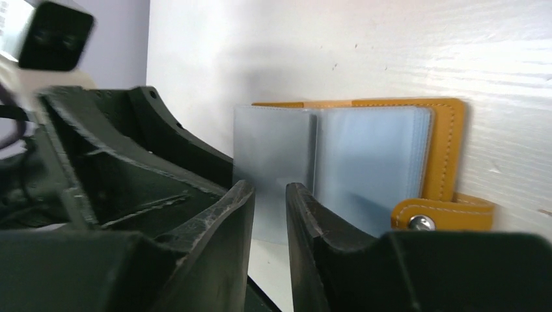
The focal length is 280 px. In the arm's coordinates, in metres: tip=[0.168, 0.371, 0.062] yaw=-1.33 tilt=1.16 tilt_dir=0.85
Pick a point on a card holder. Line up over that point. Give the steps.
Card holder: at (459, 211)
Where the gripper would land: (327, 183)
Gap right in the image ≈ 0.078 m
Gap up in the image ≈ -0.003 m
Image right, in the arm's axes = (cos(yaw), sin(yaw)) = (cos(-1.33), sin(-1.33)) = (0.238, -0.971)
Image up, in the arm's axes = (-sin(yaw), cos(yaw)) = (0.971, 0.238)
Move = gap right × image right + gap up × image up = 0.078 × (0.238, -0.971) + (-0.003) × (0.971, 0.238) = (0.016, -0.076) m
Target = tip + move = (0.168, 0.371) + (0.016, -0.076) = (0.184, 0.295) m
Length of the move = √(0.016² + (-0.076)²) = 0.078 m
Lined up before moving (within 0.02 m)? 0.078 ≥ 0.02, so no
